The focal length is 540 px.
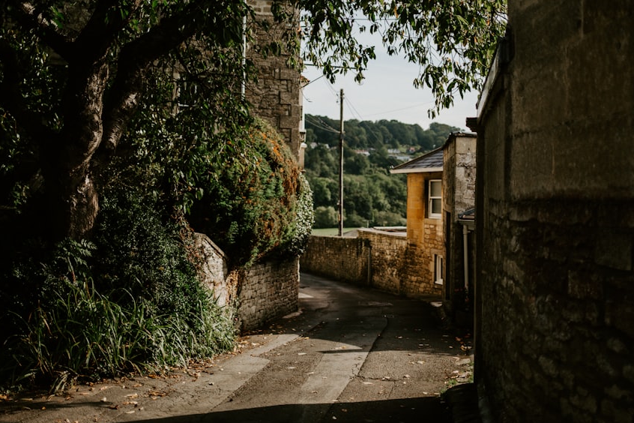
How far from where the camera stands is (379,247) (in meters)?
24.4

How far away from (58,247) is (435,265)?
15020 millimetres

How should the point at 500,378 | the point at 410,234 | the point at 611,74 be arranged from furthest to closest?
the point at 410,234 > the point at 500,378 > the point at 611,74

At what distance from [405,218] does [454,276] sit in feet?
122

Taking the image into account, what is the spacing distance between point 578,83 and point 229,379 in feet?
20.7

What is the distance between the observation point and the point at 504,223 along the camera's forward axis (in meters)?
4.69

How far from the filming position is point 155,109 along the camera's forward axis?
951 cm

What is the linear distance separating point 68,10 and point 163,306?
32.9 feet

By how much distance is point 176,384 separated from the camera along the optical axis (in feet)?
24.5

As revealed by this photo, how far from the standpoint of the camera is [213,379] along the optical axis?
7.81 m

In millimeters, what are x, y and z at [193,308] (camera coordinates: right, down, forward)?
(-2065, 1626, 9155)

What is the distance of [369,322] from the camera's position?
14.1 m

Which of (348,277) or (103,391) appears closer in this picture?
(103,391)

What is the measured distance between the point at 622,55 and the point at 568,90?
54 cm

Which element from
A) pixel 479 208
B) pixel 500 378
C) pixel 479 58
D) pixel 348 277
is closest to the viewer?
pixel 500 378

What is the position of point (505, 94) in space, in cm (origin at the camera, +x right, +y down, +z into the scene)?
(163, -101, 456)

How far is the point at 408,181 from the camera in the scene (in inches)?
867

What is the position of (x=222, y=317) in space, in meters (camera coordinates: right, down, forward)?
(-1.76, 1.97, 10.12)

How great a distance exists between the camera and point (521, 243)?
13.5 ft

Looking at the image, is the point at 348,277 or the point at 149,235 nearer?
the point at 149,235

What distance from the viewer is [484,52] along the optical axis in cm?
862

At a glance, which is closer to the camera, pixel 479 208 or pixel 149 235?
pixel 479 208

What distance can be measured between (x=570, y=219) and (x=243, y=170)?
775 cm
